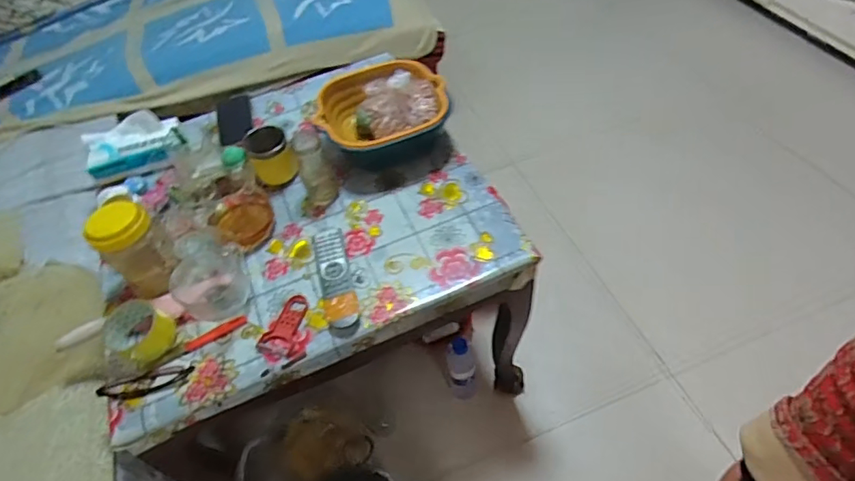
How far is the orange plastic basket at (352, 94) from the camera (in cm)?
104.2
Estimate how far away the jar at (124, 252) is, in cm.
86.9
